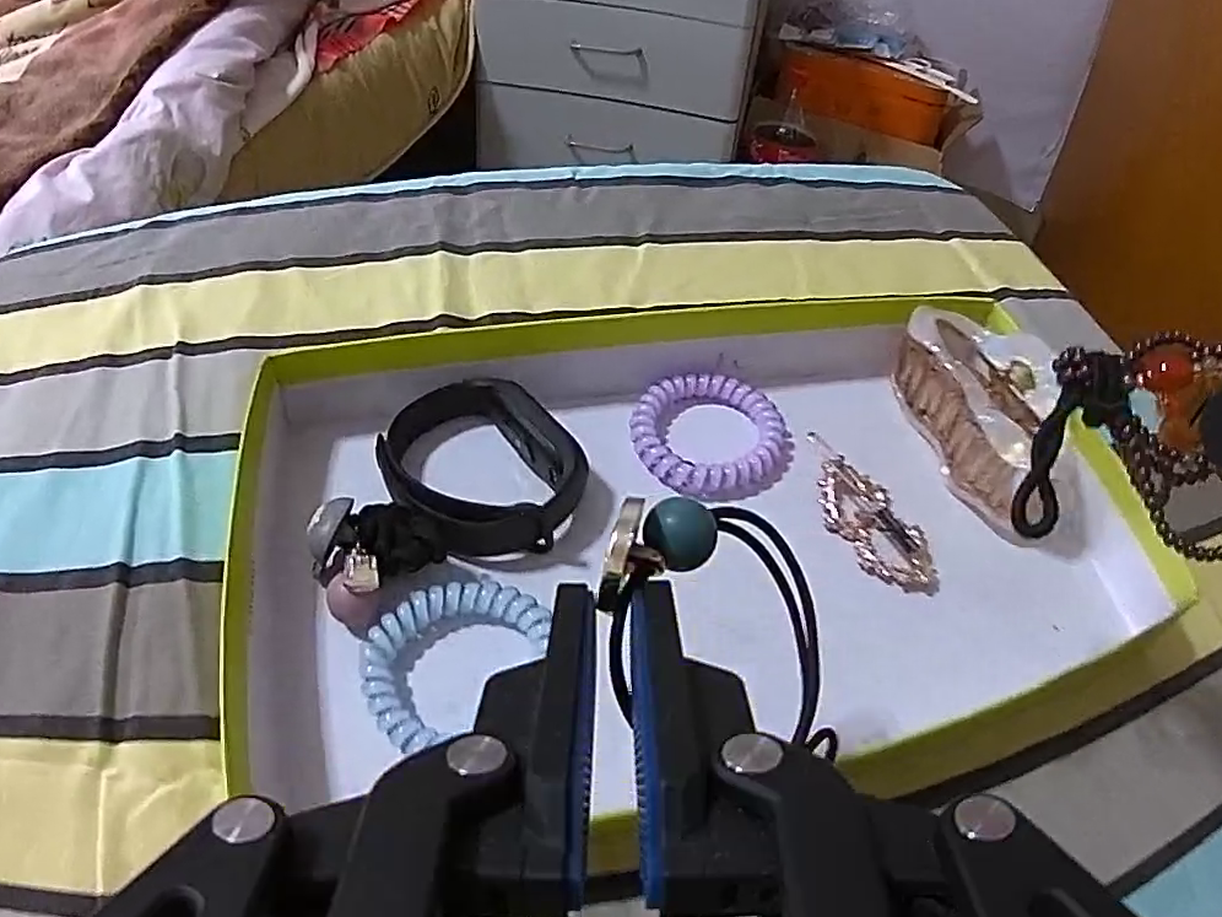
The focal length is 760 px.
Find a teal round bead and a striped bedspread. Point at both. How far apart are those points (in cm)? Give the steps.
Teal round bead: at (684, 532), depth ≈ 12.8 cm
Striped bedspread: at (9, 699), depth ≈ 16.0 cm
Offset in the image plane ≈ 20.2 cm
Depth offset = 16.0 − 12.8 = 3.2 cm
Distance = √(offset in the image plane² + depth offset²) = √(20.2² + 3.2²) = 20.5 cm
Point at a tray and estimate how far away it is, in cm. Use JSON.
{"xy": [1011, 620], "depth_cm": 21.3}
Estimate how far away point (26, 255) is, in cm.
30.8
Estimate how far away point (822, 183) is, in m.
0.399
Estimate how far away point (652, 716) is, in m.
0.085
